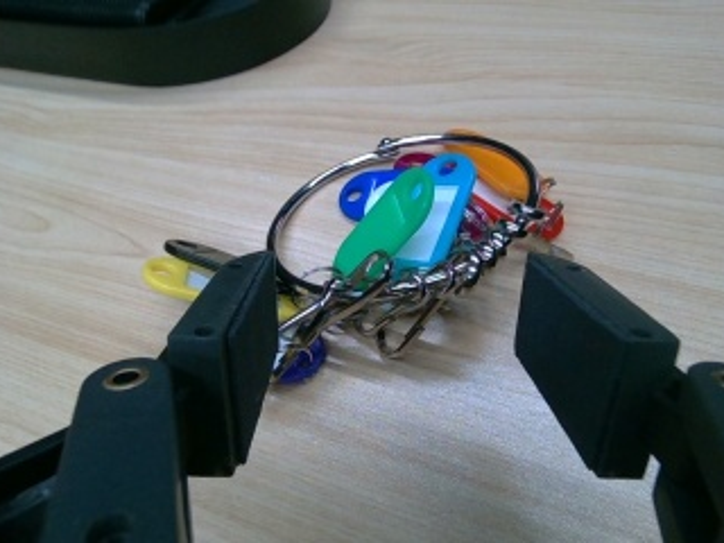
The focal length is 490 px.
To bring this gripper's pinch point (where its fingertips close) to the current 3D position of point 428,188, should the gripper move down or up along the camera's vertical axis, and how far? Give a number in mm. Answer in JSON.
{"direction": "up", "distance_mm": 31}

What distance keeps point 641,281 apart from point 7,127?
0.280 metres

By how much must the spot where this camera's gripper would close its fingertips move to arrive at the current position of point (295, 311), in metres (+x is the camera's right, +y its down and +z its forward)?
(-0.027, 0.003, 0.028)

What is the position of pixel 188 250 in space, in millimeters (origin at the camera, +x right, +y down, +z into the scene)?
(-53, -7, 150)

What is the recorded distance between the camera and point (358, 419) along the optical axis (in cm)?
13.1

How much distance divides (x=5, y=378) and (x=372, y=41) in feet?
0.710

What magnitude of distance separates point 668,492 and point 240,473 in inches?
3.77

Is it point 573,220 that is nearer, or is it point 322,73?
point 573,220

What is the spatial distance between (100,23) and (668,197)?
0.258m

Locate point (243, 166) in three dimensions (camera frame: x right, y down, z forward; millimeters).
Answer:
(-49, -43, 201)

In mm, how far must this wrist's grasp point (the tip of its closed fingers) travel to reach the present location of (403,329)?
32

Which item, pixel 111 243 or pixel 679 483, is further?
pixel 111 243

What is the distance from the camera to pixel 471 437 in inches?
4.95

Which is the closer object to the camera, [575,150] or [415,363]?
[415,363]

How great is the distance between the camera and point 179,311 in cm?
16.0

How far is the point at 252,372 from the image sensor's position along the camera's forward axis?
82 millimetres

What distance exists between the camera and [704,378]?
6.8 centimetres

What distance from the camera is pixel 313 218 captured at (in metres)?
0.180

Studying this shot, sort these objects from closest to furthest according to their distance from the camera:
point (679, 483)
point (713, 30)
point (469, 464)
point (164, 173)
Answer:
point (679, 483) → point (469, 464) → point (164, 173) → point (713, 30)

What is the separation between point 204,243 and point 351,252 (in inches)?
2.46

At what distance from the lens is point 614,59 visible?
0.223m

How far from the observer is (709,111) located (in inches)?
7.69

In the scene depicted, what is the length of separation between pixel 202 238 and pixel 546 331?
129 millimetres

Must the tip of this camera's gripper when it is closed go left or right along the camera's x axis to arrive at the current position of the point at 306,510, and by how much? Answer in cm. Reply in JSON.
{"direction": "left", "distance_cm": 2.1}

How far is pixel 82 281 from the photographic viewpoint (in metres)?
0.171

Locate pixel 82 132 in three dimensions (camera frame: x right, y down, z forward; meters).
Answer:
(-0.130, -0.065, 0.227)

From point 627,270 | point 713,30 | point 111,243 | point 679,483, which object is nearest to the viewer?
point 679,483
